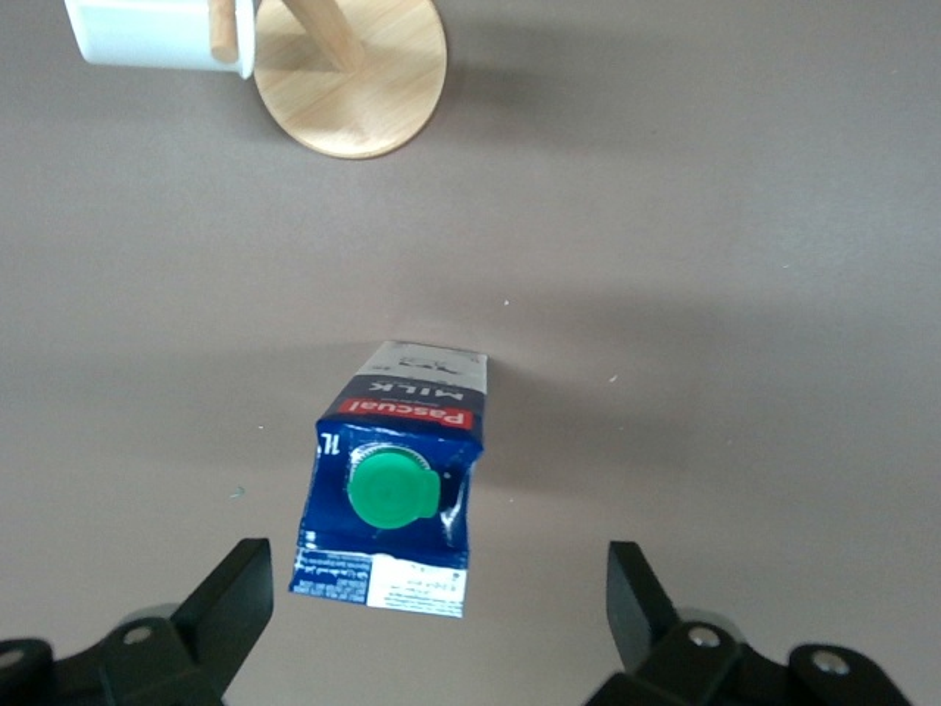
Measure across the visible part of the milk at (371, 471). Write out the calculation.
Real span ≈ 6.3 cm
Opposite edges: (314, 464), (469, 485)
Span in pixels = √((469 - 314)² + (485 - 464)²) = 156 px
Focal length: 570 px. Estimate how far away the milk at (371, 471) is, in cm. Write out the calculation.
Depth = focal length · real span / span in pixels = 570 · 6.3 / 156 = 23.0 cm
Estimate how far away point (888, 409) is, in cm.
42.3
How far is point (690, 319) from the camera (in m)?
0.410
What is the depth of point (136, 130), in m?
0.385
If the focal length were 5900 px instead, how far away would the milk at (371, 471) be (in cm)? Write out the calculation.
Depth = focal length · real span / span in pixels = 5900 · 6.3 / 156 = 238.3 cm
